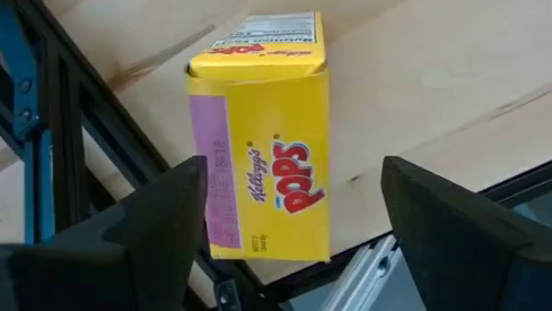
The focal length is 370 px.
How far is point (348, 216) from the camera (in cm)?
26.6
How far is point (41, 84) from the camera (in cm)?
17.8
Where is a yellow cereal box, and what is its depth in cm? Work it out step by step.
Pixel: (257, 80)
Endpoints: (195, 137), (328, 136)
Size in the image = √((328 − 195)² + (137 − 136)²) = 133 px
Real size ≈ 3.8 cm
Distance = focal length × real size / size in the image = 370 × 3.8 / 133 = 10.6 cm
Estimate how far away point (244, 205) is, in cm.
11.2
